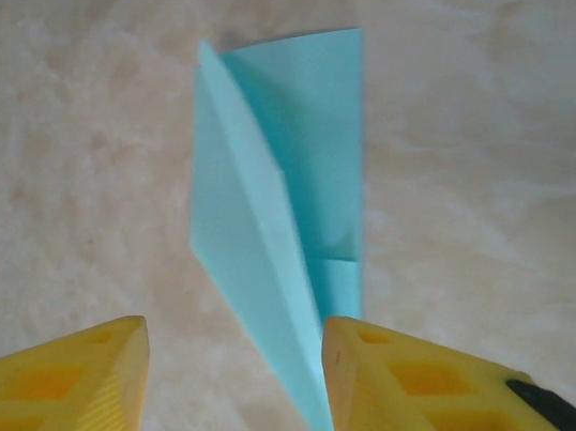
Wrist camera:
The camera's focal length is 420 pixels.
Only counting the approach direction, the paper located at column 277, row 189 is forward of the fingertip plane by 10.5 centimetres.
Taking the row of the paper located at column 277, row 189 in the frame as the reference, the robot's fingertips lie below it.
